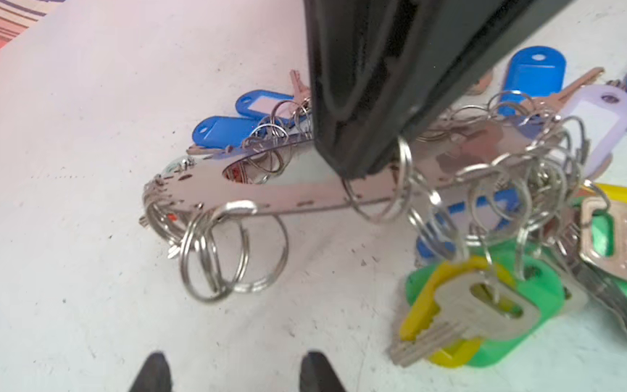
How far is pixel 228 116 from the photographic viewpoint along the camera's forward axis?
0.929 feet

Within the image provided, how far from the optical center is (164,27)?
37.6 centimetres

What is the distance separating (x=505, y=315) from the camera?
155 millimetres

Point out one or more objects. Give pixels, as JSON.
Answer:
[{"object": "keyring", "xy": [258, 198]}]

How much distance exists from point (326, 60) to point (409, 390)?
0.11 m

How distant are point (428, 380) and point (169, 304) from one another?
0.360 ft

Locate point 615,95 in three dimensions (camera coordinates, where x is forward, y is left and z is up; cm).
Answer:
(21.7, -12.1, 4.1)

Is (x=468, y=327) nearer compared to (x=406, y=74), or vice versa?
(x=406, y=74)

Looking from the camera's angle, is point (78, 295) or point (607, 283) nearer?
point (607, 283)

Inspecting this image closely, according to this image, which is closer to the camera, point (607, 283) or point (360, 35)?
point (360, 35)

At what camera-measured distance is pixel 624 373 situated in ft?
0.54

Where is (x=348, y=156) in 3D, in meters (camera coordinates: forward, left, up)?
(0.107, -0.007, 0.009)

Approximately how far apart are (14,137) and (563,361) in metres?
0.37

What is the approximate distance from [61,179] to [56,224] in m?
0.04

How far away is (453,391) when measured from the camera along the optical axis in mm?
173

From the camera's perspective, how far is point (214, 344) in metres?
0.20

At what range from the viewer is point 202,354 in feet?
0.67

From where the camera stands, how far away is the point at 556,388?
0.548 feet
